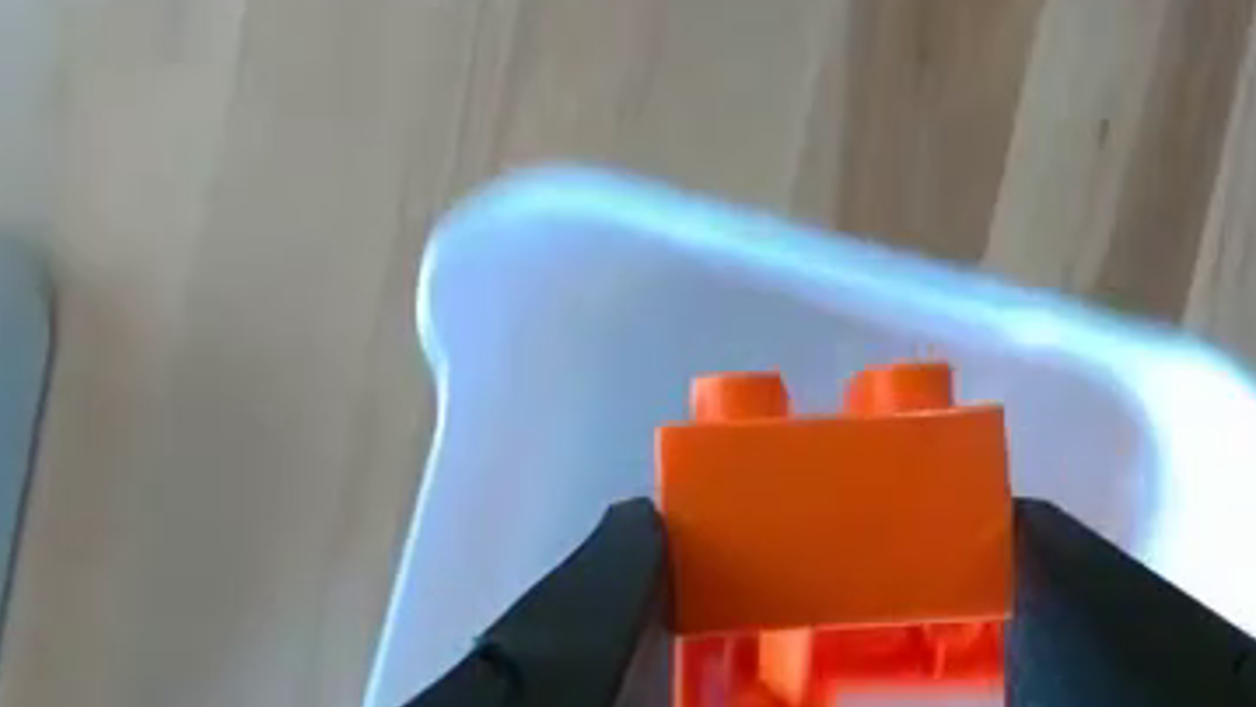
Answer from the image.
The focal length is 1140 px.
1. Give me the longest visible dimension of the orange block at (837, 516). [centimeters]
approx. 3.0 centimeters
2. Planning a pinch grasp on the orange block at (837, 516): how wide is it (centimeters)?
approx. 1.8 centimeters
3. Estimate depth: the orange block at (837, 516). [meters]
approx. 0.098 meters
